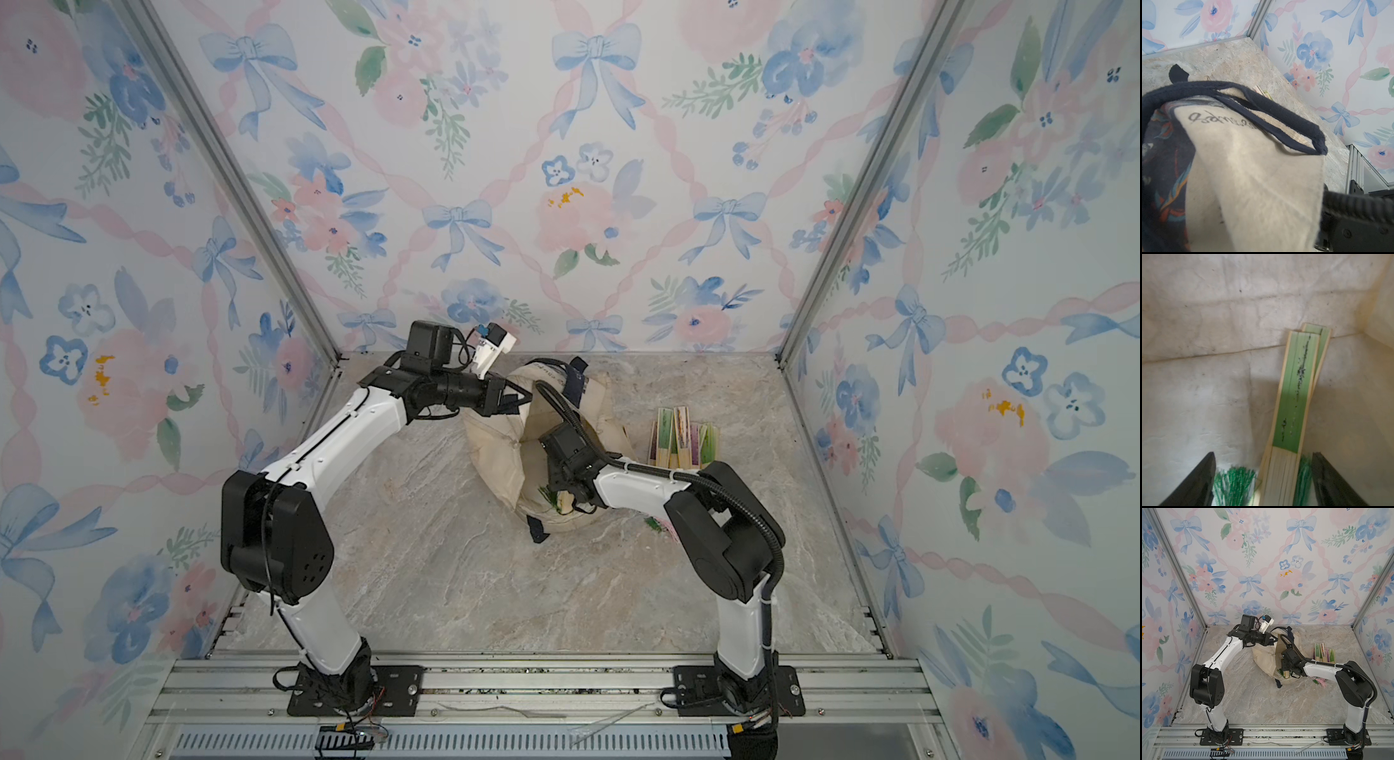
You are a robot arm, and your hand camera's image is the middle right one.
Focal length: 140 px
viewer distance to the tote bag near column 1183, row 319: 14.2 cm
which farther the spot at pixel column 1295, row 306 vs the spot at pixel column 1313, row 462: the spot at pixel column 1295, row 306
d_depth(the spot at pixel column 1199, row 307, the spot at pixel column 1202, row 487): 6.3 cm
the spot at pixel column 1240, row 331 distance to camera: 14.8 cm
